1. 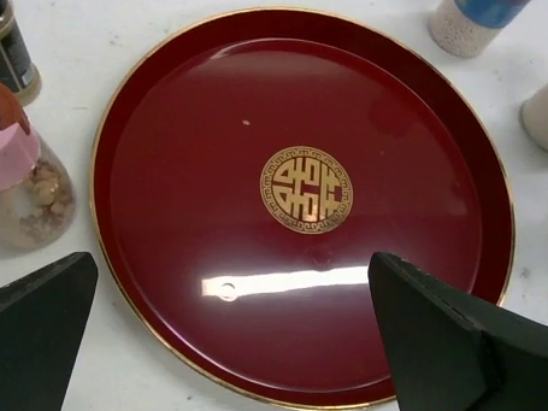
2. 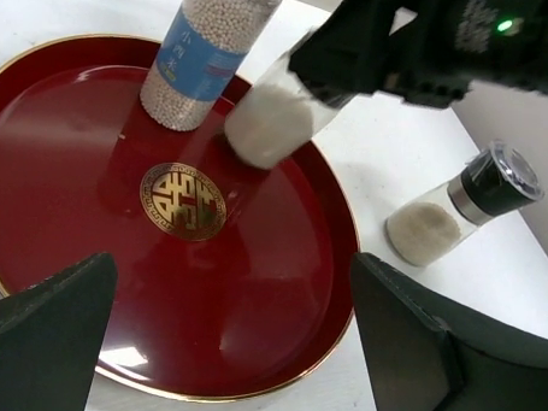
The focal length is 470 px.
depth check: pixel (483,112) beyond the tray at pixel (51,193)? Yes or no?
yes
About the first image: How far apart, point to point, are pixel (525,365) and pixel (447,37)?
41.6 cm
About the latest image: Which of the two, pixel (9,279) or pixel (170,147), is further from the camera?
pixel (170,147)
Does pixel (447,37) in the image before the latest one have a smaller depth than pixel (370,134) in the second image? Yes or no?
yes
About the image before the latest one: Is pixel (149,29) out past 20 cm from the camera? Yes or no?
yes
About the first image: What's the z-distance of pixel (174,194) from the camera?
32.3 cm
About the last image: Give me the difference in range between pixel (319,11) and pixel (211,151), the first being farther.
30.2 cm
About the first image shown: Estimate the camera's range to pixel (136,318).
29.0 cm
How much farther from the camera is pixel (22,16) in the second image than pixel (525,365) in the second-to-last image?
29.8 cm
